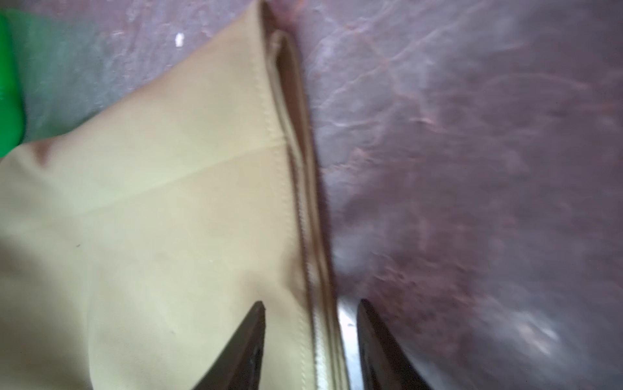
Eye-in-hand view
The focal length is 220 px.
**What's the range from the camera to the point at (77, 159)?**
16.7 centimetres

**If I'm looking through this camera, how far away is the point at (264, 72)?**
9.3 centimetres

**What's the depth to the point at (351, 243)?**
9.7 centimetres

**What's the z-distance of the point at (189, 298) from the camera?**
12.4 centimetres

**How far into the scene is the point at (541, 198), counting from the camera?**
6.8 centimetres

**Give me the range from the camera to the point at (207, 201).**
11.3 centimetres

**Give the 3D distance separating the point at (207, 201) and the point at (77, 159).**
13.8 centimetres

